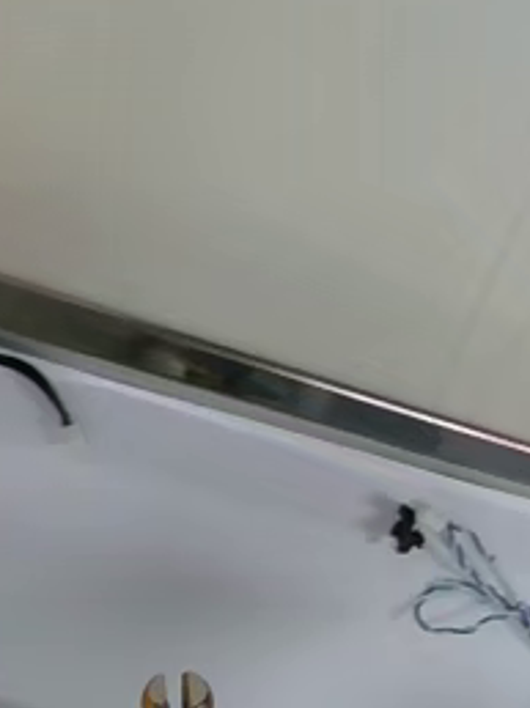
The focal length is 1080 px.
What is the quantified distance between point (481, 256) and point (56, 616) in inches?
6.35

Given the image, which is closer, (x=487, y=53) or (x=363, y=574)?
(x=487, y=53)

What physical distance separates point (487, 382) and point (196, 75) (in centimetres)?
13.9

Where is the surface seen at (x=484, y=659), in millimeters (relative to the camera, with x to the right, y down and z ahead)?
(75, 105, 377)

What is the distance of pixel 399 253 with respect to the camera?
31.2 cm

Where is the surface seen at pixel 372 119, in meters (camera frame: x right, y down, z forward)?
(0.029, -0.064, 0.293)

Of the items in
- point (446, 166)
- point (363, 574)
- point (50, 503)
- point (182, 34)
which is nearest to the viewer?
point (182, 34)

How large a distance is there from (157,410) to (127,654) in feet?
0.250

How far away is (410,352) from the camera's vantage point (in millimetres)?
324

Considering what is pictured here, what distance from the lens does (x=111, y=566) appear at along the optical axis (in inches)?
11.80

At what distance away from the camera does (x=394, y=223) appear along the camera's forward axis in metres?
0.307

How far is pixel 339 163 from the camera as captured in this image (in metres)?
0.293

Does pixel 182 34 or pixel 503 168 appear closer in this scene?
pixel 182 34

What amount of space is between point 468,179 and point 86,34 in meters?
0.121

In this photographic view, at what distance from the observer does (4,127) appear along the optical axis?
250 millimetres

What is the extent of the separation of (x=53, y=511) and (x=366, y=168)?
0.126 metres

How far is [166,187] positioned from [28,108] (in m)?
0.041

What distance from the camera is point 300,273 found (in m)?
0.299

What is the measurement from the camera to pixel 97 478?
0.947 feet

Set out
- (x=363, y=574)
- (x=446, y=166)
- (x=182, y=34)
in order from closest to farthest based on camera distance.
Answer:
(x=182, y=34)
(x=446, y=166)
(x=363, y=574)

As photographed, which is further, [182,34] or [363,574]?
[363,574]

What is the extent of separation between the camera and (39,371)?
268 mm

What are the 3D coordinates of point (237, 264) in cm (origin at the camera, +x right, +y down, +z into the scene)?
(-0.8, -2.4, 28.9)
